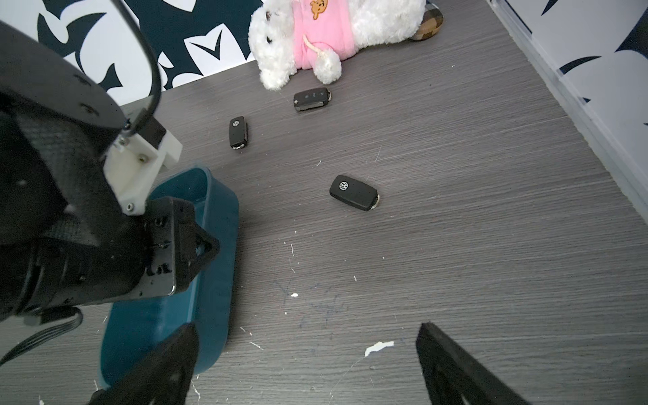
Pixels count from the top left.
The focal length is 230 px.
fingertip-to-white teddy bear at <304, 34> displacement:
left: 20mm, up: 158mm and forward: 416mm
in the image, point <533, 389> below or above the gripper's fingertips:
below
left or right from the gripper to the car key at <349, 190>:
right
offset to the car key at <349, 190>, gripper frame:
right: 47mm, down: 38mm and forward: 228mm
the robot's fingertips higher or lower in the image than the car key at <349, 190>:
lower
